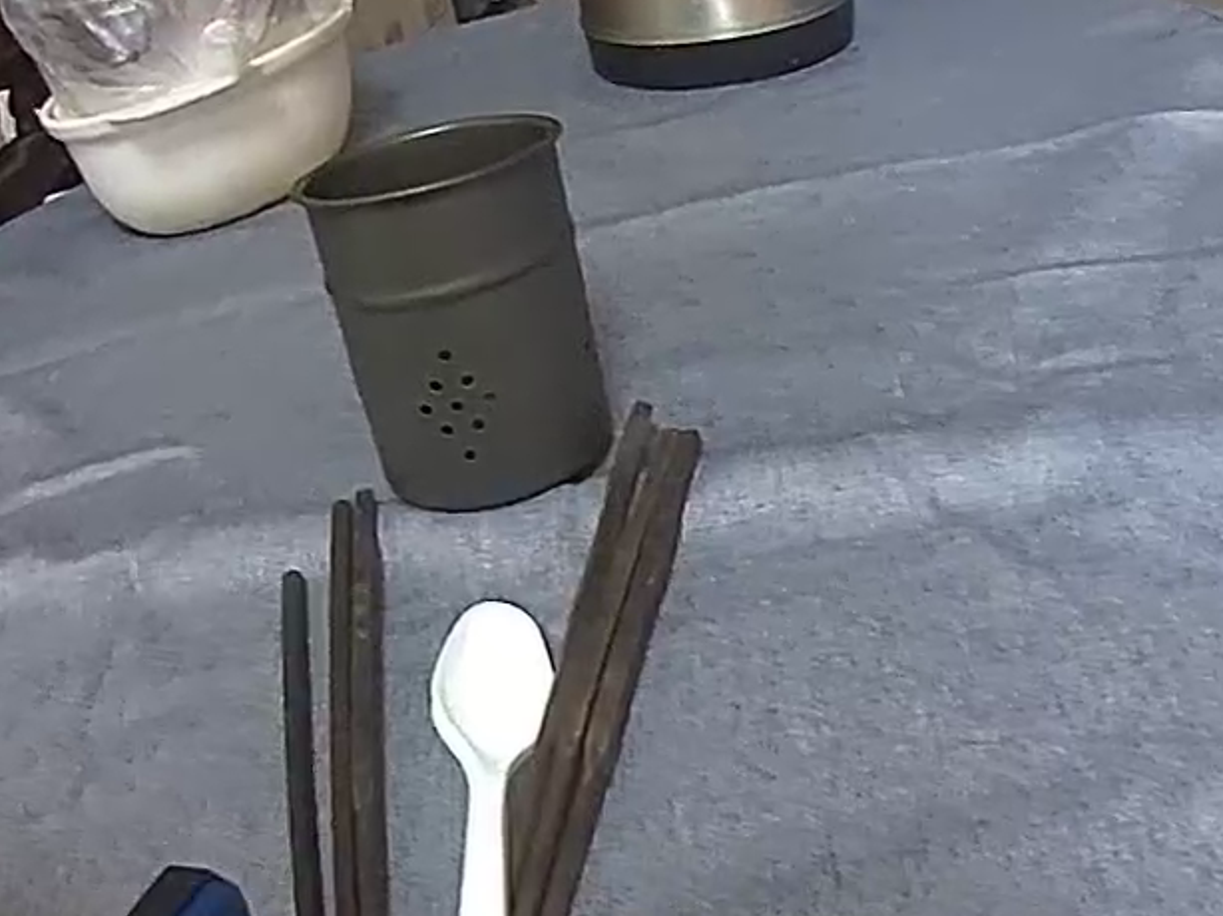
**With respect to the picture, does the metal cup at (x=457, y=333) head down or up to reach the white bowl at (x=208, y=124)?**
Up.

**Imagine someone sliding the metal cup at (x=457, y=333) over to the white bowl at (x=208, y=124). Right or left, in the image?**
Left.

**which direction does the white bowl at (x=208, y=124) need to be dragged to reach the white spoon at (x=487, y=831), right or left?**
Right.

